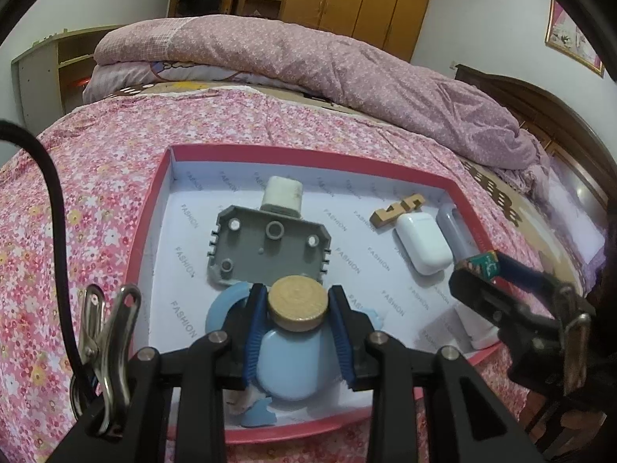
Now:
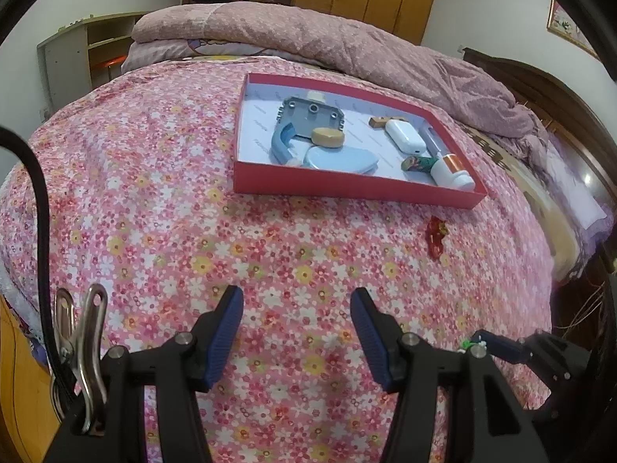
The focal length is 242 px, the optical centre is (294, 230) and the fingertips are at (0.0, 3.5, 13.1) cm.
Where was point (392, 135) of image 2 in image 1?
[405, 243]
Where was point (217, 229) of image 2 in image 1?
out of view
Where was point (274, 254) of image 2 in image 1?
out of view
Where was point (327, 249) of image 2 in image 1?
out of view
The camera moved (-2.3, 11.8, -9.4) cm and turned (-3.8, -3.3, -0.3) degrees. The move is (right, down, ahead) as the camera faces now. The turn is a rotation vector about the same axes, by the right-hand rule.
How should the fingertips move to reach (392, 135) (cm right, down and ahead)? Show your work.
Same point in image 1: (405, 243)
Lens distortion: too large to triangulate
Depth by eye ≈ 26.4 cm
Right of the camera ≈ 12.0 cm
Down from the camera ≈ -11.6 cm
From the fingertips = (right, down, depth) - fingertips = (12.0, -11.6, 26.4) - (0.0, 3.5, 13.1) = (12.0, -15.1, 13.3) cm
Is that point where the fingertips would close? no
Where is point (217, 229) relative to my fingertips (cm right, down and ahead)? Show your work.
Same point in image 1: out of view, so can't triangulate
Depth by eye ≈ 16.2 cm
Right of the camera ≈ -5.4 cm
Down from the camera ≈ 0.0 cm
From the fingertips = (right, down, depth) - fingertips = (-5.4, 0.0, 16.2) - (0.0, 3.5, 13.1) = (-5.4, -3.5, 3.1) cm
Is that point where the fingertips would close? no
